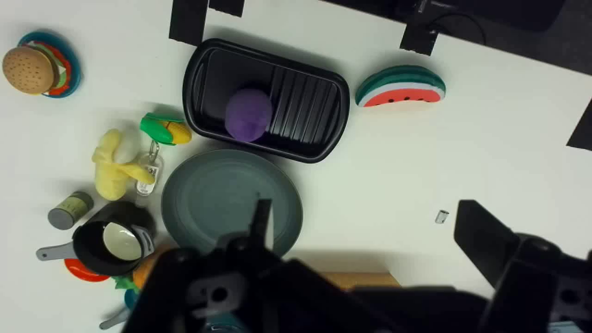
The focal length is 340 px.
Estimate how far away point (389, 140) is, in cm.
57.1
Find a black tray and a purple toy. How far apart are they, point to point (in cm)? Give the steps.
Black tray: pixel (229, 67), depth ≈ 52.4 cm
Purple toy: pixel (249, 107), depth ≈ 50.0 cm
Difference across the image ≈ 7.4 cm
Depth difference = 52.4 - 50.0 = 2.4 cm
Straight-line distance = sqrt(difference across the image^2 + depth difference^2) = sqrt(7.4^2 + 2.4^2) = 7.8 cm
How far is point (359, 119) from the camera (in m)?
0.556
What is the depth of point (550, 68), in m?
0.520
